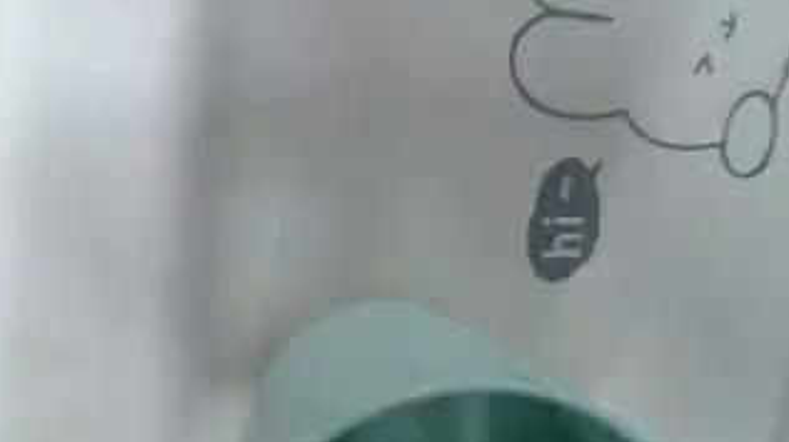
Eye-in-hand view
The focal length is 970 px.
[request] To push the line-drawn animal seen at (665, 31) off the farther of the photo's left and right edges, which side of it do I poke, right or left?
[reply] right
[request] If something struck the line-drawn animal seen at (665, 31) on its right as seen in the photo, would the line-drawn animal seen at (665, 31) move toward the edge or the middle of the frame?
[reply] the middle
